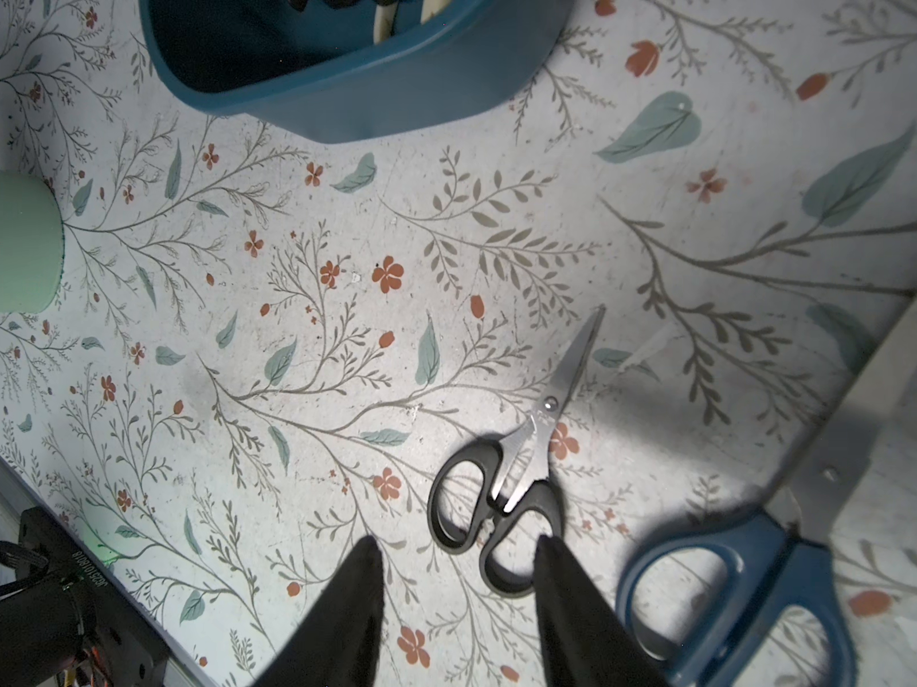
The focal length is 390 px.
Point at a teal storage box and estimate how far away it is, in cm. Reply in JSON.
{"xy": [268, 60], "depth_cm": 19.1}
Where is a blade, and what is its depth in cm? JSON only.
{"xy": [830, 466], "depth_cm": 11.8}
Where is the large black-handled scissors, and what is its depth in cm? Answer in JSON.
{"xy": [532, 494], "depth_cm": 15.5}
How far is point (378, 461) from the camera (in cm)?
19.1
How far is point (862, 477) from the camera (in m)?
0.120
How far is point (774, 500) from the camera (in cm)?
12.5
